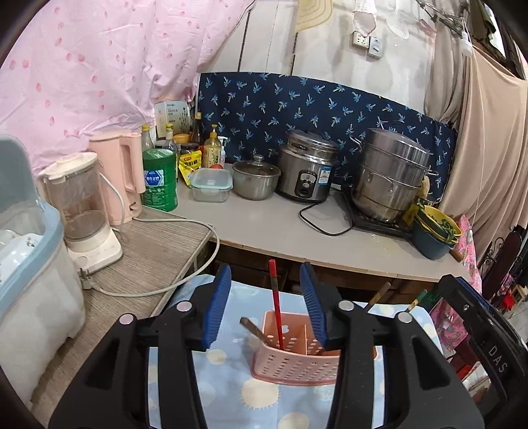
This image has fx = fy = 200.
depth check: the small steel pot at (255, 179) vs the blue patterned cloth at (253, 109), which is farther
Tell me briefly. It's the blue patterned cloth.
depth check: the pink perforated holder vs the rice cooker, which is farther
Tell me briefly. It's the rice cooker.
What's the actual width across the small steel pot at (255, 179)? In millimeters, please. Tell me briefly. I'd estimate 175 millimetres.
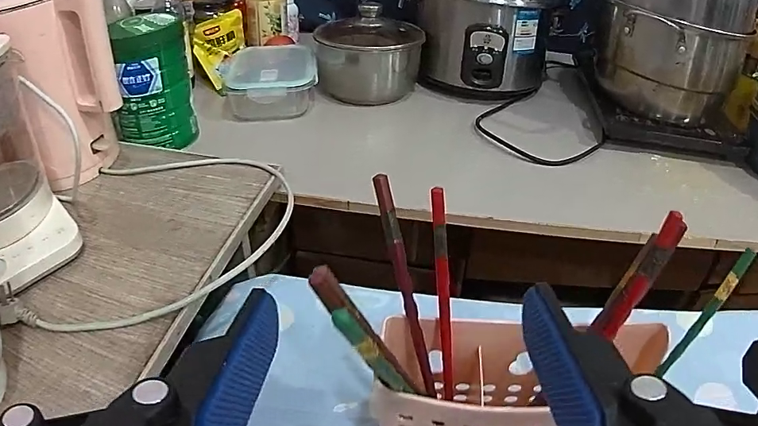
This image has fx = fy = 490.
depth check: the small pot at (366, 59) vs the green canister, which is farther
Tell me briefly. It's the small pot.
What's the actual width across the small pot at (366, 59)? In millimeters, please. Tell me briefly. I'd estimate 176 millimetres.
